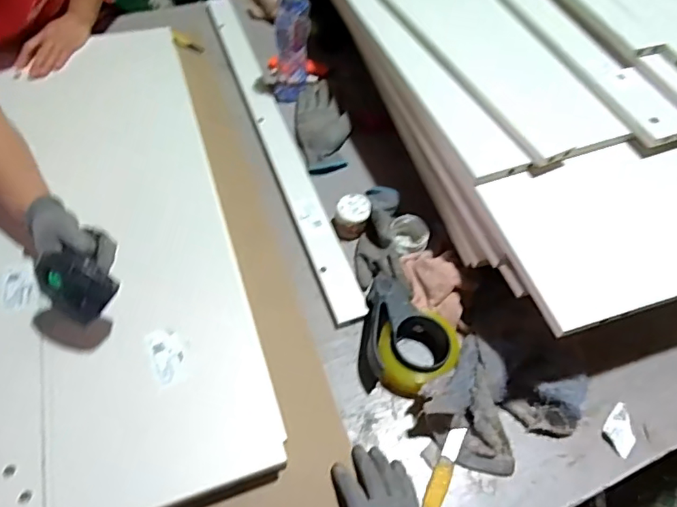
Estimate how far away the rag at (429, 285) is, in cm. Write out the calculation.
Edge pixels: (429, 250), (452, 326)
Physical size ~ 11.9 cm
Size in the image = sqrt((452 - 429)**2 + (326 - 250)**2) = 79 px
Focal length ~ 510 px
Distance = focal length * physical size / size in the image = 510 * 11.9 / 79 = 76.8 cm
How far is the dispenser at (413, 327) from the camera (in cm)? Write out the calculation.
Edge pixels: (394, 278), (394, 393)
Physical size ~ 16.3 cm
Size in the image = 393 - 278 = 115 px
Distance = focal length * physical size / size in the image = 510 * 16.3 / 115 = 72.3 cm
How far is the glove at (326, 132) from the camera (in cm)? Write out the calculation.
Edge pixels: (309, 83), (337, 169)
Physical size ~ 17.0 cm
Size in the image = sqrt((337 - 309)**2 + (169 - 83)**2) = 90 px
Distance = focal length * physical size / size in the image = 510 * 17.0 / 90 = 96.3 cm
